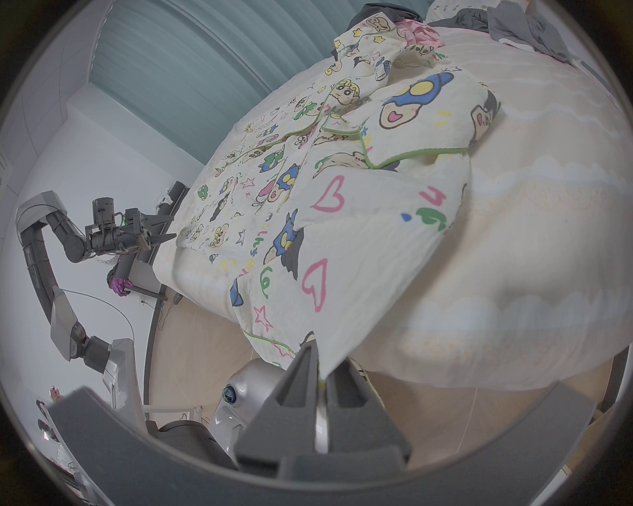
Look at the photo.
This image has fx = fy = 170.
depth from camera for pixel [266, 261]
Give it in cm. A rough figure will do. Don't use digits.

Fourteen centimetres.

What distance separates pixel [448, 120] from the camera in cm? A rough figure will do. Don't use digits.

Six centimetres.

Which is the far one, pixel [239, 401] or pixel [173, 356]?

Pixel [173, 356].

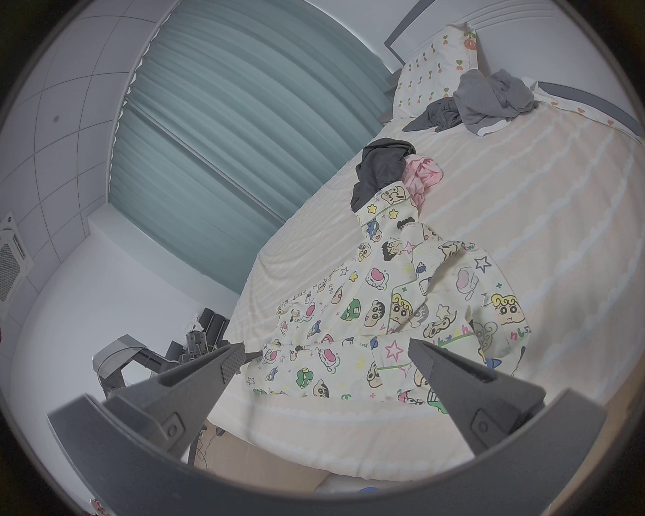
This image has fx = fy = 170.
depth from camera for pixel [366, 326]
Give it in cm. A rough figure will do. Don't use digits.

Twenty-nine centimetres.

What distance separates pixel [249, 252] from the camera in cm? A rough figure will do. Don't use digits.

Two hundred four centimetres.

Which is the far one, pixel [351, 165] or pixel [269, 168]?

Pixel [269, 168].

